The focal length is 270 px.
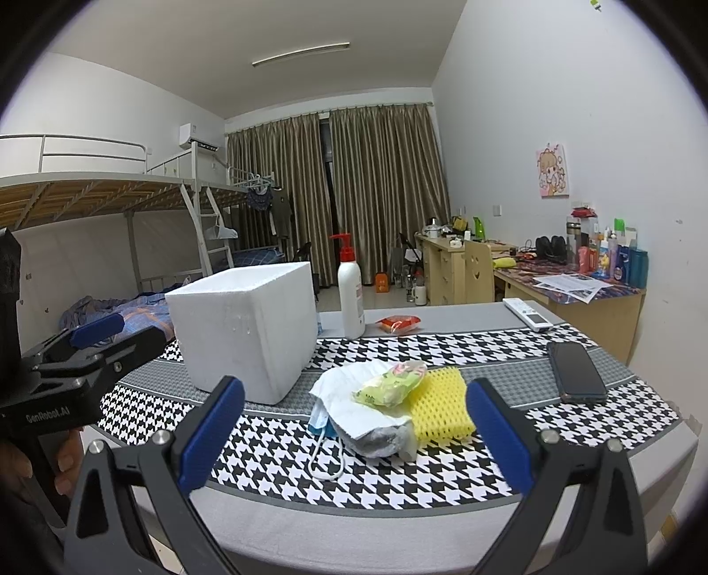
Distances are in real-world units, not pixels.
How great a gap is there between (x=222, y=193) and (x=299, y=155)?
1613 millimetres

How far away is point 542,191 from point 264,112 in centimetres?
417.9

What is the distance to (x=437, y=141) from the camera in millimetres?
3444

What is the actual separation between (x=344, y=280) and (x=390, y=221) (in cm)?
356.9

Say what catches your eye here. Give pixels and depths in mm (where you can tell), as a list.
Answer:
- yellow mesh sponge (440, 407)
- black-and-white houndstooth tablecloth (442, 477): 203 mm
- white cloth (354, 398): 287 mm
- small green-and-pink pouch (389, 382): 281 mm
- remote (529, 314): 497 mm
- face mask (319, 420): 285 mm

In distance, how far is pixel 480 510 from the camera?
0.16 m

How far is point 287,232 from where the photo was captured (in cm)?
385.1

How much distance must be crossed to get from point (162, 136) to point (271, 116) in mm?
1884

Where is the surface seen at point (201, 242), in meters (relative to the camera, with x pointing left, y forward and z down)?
(1.158, 1.791, -0.449)

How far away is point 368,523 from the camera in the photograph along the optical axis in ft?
0.55

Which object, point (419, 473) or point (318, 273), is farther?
point (318, 273)

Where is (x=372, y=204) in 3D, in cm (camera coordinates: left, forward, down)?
(-26.9, 377.8, -140.9)

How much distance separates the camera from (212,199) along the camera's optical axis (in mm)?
2033

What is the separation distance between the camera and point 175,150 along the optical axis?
2509 mm

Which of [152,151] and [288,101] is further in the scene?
[288,101]

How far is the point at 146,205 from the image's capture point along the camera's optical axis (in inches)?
77.76

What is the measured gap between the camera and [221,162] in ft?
11.84

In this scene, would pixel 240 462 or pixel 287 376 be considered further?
pixel 287 376
